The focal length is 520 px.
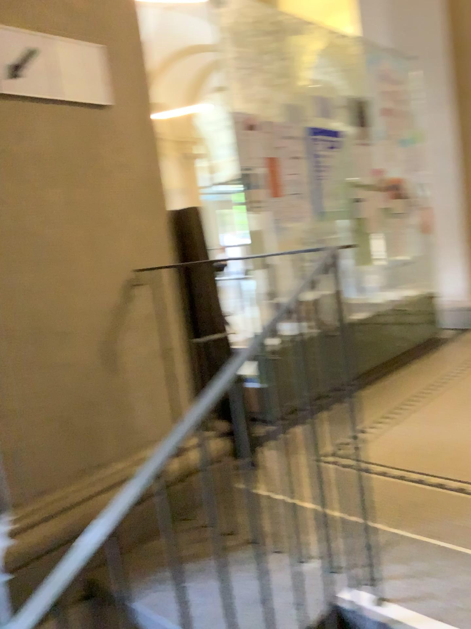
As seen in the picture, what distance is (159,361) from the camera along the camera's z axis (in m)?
2.16

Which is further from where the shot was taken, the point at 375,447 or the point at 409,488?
the point at 375,447

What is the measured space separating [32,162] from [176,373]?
992mm

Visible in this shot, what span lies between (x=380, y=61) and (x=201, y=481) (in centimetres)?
352

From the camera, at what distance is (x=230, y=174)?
2.83m

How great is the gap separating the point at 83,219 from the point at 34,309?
38 cm

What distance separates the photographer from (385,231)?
407cm

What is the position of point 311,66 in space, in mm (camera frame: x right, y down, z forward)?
(491, -1607, 3430)

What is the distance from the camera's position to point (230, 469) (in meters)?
2.29

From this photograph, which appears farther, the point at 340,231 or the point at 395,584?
the point at 340,231

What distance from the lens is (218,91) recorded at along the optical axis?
282 cm

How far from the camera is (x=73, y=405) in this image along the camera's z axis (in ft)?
6.09

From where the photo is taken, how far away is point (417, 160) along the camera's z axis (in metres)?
4.41

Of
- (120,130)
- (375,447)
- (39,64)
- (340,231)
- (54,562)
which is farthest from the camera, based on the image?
(340,231)

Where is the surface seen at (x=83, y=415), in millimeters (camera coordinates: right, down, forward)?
(-550, 368, 1887)

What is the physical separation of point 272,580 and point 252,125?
7.63 ft

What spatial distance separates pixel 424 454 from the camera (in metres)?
2.33

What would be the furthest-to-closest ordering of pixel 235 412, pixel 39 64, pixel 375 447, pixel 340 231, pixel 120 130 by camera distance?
pixel 340 231, pixel 375 447, pixel 120 130, pixel 39 64, pixel 235 412

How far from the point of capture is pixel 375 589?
1.51m

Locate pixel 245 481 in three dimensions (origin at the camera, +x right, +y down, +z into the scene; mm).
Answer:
(34, 648, 2016)

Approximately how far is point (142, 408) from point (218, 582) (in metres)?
0.74

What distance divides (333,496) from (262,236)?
152 cm

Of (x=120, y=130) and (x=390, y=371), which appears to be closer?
(x=120, y=130)
